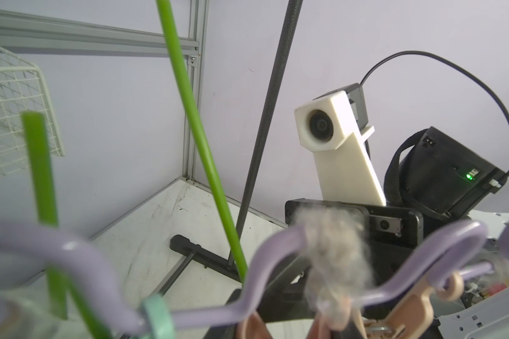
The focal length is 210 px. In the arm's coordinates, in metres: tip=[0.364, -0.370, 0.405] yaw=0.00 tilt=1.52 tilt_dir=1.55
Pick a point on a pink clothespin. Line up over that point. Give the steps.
Pink clothespin: pixel (250, 333)
Going straight down, the gripper lands at: (276, 319)
Offset right in the image ≈ -0.015 m
Offset up in the image ≈ -0.016 m
Image right, in the arm's axes = (cos(yaw), sin(yaw)) = (cos(0.00), sin(0.00)) = (1.000, 0.000)
Image up, in the arm's axes = (-sin(yaw), cos(yaw)) = (0.000, 1.000)
Move = offset right · image right + offset up · image up = -0.015 · (1.000, 0.000) + (-0.016) · (0.000, 1.000) = (-0.015, -0.016) m
New position = tip + move = (0.364, -0.370) + (-0.015, -0.016) = (0.349, -0.386) m
Length of the move = √((-0.015)² + (-0.016)²) = 0.022 m
Already lined up (within 0.02 m)? 0.022 ≥ 0.02, so no
